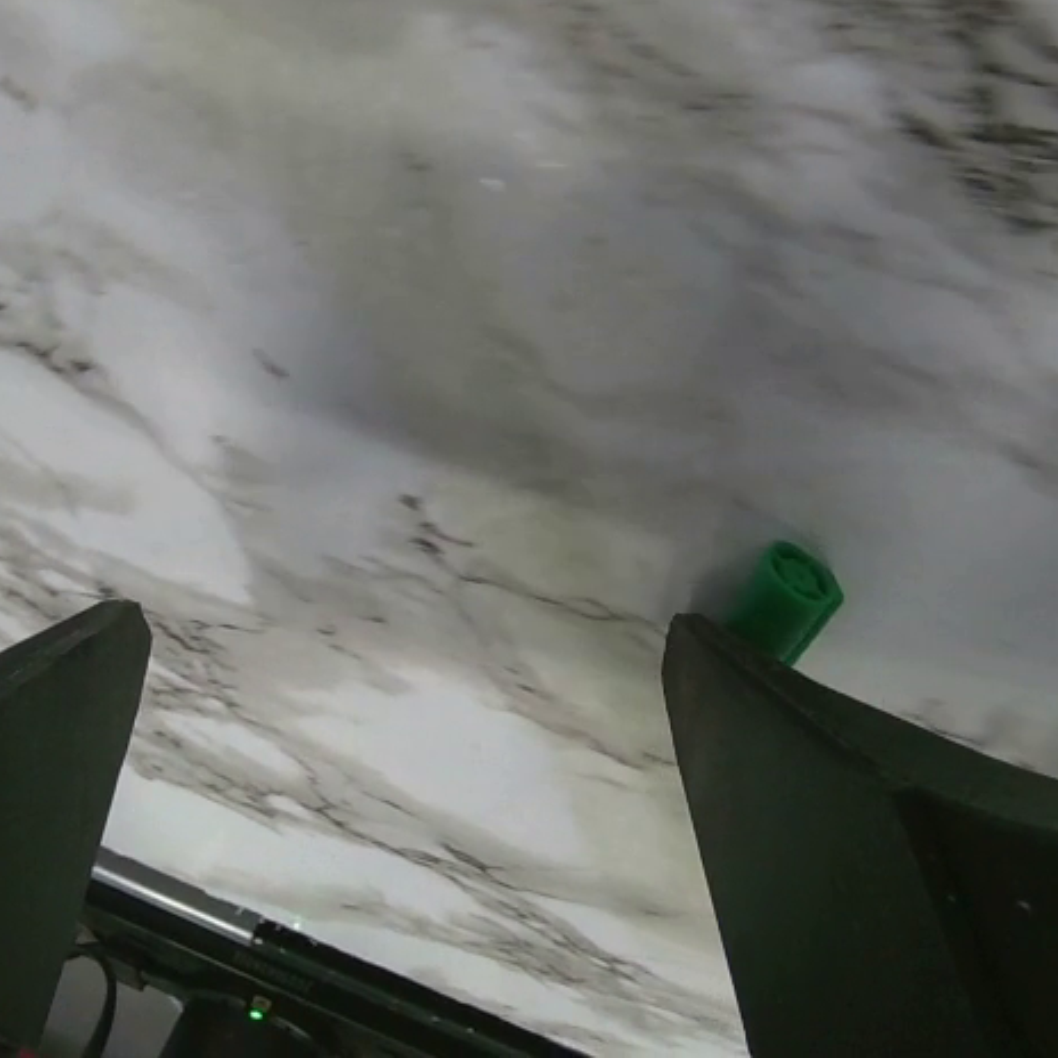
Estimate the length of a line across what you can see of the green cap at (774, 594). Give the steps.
True span ≈ 1.4 cm
Endpoints: (749, 574), (821, 630)
Span in pixels = √((821 - 749)² + (630 - 574)²) = 91 px
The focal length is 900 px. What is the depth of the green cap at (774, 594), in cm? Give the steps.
Depth = focal length · true span / span in pixels = 900 · 1.4 / 91 = 13.8 cm
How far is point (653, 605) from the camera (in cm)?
15.5
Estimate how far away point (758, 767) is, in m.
0.105
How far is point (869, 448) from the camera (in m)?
0.122
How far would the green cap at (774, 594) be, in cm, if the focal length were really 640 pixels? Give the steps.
Depth = focal length · true span / span in pixels = 640 · 1.4 / 91 = 9.8 cm
